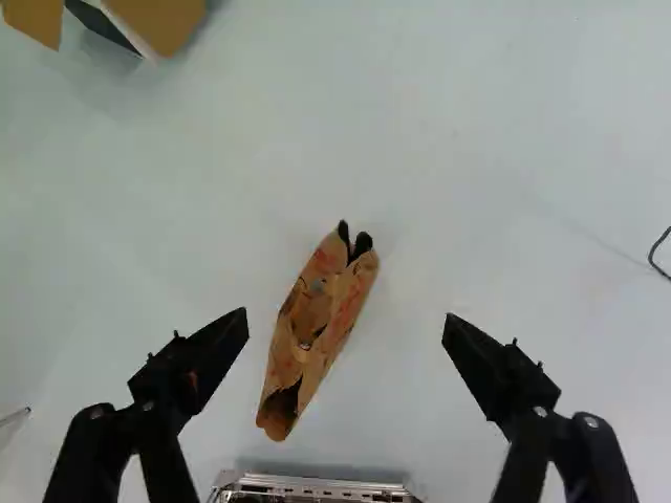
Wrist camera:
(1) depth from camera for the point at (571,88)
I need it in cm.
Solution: Approx. 78.4 cm.
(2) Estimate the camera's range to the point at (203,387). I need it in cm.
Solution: Approx. 12.9 cm.
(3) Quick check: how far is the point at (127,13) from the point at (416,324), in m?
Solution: Approx. 1.132 m.
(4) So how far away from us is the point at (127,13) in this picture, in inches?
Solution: Approx. 23.8 in.
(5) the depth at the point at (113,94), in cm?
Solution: Approx. 77.8 cm.
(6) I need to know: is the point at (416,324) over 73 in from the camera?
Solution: No.
